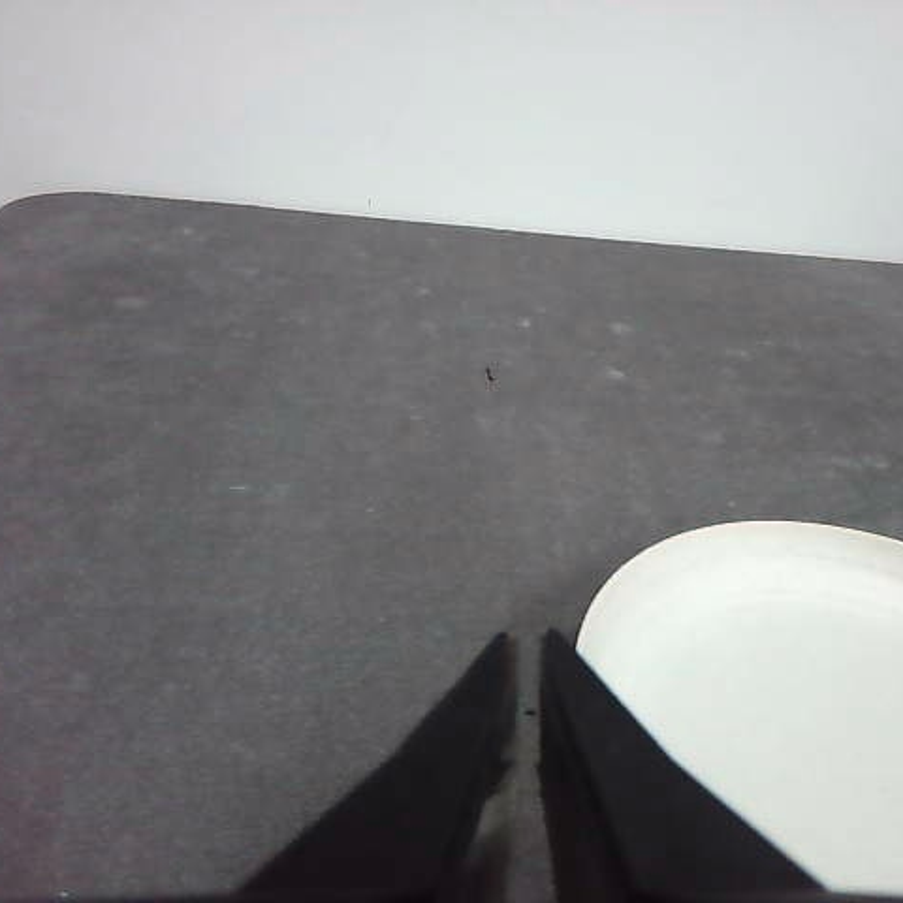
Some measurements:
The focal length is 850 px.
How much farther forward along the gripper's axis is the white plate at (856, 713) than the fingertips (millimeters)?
138 mm.
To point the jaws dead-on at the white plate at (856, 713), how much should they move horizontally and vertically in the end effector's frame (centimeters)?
11.0 cm to the right, 11.5 cm down.
